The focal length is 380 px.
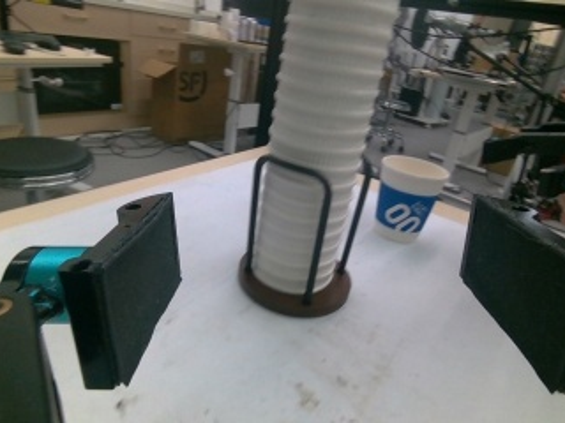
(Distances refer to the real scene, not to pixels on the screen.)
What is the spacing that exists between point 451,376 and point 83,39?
2.681 metres

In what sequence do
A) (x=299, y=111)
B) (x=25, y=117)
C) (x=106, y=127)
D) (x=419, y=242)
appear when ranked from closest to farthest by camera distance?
(x=299, y=111) → (x=419, y=242) → (x=25, y=117) → (x=106, y=127)

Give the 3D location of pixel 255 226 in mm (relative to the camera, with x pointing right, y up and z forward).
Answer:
(-24, -13, 332)

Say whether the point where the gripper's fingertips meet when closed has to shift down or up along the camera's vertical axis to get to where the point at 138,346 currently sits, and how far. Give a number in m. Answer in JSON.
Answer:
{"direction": "down", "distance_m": 0.023}

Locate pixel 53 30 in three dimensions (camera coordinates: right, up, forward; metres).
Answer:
(-1.305, 1.034, 2.166)

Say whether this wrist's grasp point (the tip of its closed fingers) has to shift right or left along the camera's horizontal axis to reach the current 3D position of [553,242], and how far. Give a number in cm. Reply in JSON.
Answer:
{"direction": "right", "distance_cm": 4.2}

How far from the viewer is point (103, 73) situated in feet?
8.125

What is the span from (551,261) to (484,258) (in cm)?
2.3

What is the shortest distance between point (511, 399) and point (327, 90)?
0.857 ft

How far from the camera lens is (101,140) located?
246.7 cm

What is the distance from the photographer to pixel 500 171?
10.614ft

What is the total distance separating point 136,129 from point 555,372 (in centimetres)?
299.5

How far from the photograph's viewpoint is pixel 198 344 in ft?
0.923

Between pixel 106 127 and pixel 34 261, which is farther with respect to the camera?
pixel 106 127

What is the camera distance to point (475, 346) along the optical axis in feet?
1.066

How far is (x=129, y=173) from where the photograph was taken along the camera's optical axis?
2063 mm

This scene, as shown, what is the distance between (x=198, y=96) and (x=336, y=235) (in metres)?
2.446

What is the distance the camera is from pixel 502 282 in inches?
3.43

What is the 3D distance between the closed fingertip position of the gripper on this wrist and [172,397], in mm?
187

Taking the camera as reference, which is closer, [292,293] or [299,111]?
[299,111]

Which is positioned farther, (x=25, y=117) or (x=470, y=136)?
(x=470, y=136)

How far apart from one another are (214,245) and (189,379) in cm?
17.0

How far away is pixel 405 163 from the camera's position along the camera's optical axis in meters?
0.483

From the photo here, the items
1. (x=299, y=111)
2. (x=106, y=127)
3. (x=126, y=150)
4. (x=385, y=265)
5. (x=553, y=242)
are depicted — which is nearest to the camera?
(x=553, y=242)

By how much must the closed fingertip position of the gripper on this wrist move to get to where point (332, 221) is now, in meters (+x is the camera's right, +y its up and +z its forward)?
(0.029, -0.002, 0.196)

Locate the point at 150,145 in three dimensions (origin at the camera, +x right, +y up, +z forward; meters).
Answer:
(-0.867, 0.438, 2.523)

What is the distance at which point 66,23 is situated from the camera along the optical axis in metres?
2.196
